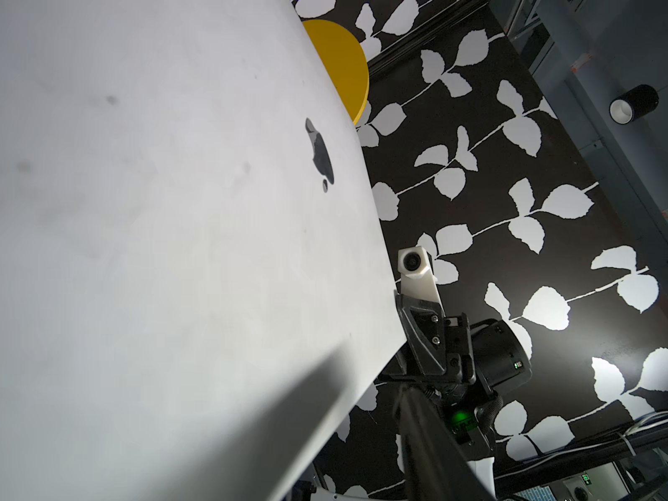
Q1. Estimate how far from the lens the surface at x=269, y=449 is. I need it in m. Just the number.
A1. 0.07

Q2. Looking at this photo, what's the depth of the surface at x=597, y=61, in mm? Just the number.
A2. 1725

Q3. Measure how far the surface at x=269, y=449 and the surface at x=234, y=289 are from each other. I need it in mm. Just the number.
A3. 40

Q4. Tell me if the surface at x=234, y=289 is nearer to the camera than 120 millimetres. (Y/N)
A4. Y

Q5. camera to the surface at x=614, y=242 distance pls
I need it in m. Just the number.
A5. 0.61

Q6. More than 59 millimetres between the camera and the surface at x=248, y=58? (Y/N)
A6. Y

